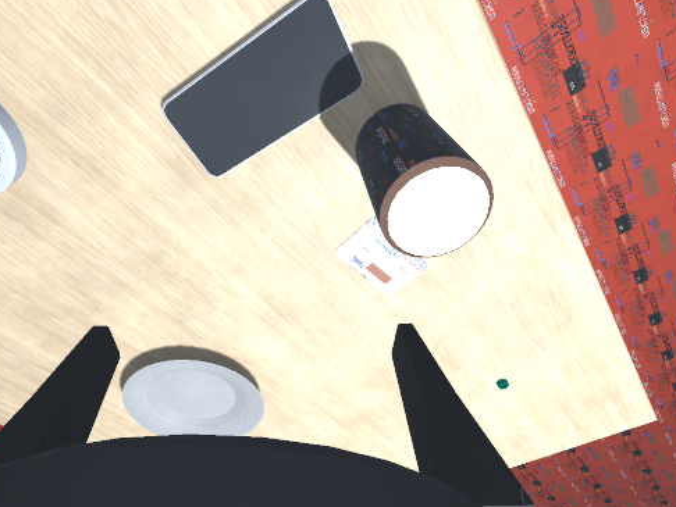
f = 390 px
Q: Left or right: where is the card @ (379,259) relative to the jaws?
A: It's right for the card @ (379,259).
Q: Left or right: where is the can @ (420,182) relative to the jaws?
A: It's right for the can @ (420,182).
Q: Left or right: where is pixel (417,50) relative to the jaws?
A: It's right for pixel (417,50).
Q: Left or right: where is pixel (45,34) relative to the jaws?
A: It's left for pixel (45,34).
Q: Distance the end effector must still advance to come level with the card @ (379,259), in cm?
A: Close to 25.7 centimeters.
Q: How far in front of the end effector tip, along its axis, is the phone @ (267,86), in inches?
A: Looks like 9.9 inches.
